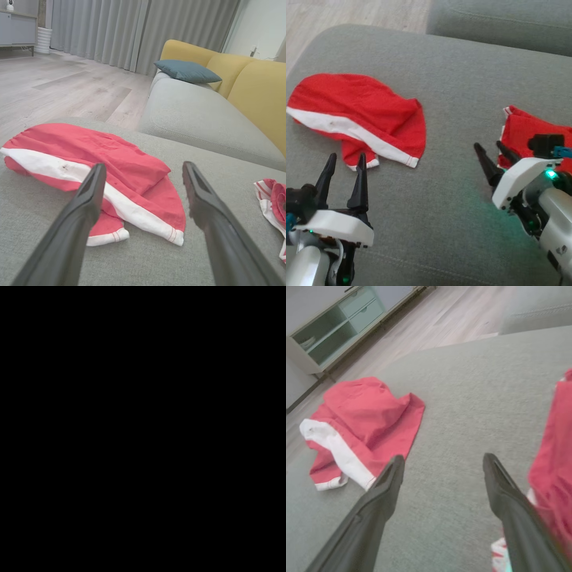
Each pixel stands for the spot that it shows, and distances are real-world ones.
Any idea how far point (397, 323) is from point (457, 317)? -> Somewhere around 0.994 m.
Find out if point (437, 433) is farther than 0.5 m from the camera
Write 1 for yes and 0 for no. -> 0
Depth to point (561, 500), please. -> Depth: 0.089 m.
